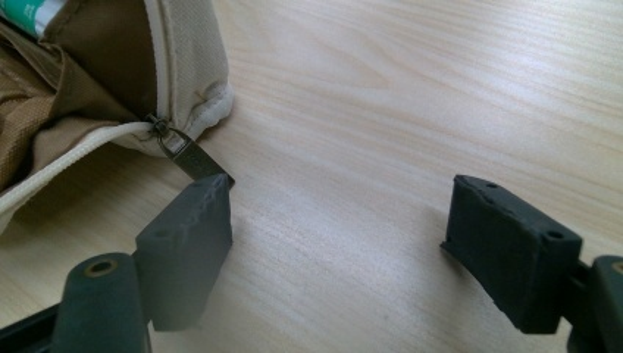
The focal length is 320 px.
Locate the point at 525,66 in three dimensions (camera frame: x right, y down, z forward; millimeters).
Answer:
(103, -52, 152)

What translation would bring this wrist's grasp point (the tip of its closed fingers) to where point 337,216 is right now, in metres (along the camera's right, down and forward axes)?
(0.001, 0.008, 0.006)

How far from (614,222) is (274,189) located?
12.5cm

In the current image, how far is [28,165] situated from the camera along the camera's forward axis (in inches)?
3.63

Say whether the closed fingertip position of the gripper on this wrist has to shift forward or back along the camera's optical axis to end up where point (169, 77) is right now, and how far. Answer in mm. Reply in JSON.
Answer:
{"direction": "back", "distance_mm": 24}

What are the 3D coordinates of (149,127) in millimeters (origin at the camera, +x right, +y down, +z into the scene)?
(-47, -14, 93)

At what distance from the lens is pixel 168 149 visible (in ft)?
0.33

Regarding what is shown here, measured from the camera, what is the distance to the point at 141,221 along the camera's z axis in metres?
0.12

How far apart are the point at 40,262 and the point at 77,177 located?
0.04 m

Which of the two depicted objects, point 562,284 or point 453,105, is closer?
point 562,284

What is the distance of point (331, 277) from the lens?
0.355 ft

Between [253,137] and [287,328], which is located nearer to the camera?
[287,328]

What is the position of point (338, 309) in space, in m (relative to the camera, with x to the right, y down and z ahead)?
(0.009, 0.043, 0.103)

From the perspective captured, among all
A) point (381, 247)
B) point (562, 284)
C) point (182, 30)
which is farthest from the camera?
point (381, 247)

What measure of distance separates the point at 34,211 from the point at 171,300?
0.11 meters

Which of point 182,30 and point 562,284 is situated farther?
point 182,30

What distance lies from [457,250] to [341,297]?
3.9 centimetres

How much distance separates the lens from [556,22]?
0.538ft

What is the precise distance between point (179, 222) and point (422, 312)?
81mm

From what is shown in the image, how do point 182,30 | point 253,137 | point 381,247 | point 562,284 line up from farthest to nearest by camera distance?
point 253,137 → point 381,247 → point 182,30 → point 562,284

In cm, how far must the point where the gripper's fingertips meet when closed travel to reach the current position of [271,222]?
2.6

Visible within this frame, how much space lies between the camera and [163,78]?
0.09m

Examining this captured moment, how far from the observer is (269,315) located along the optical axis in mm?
103

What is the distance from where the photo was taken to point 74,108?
0.09 meters

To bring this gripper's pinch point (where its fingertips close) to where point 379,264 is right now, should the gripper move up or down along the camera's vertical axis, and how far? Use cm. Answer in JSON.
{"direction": "down", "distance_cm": 2.4}

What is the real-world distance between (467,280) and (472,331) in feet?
0.05

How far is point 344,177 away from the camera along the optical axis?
0.413 feet
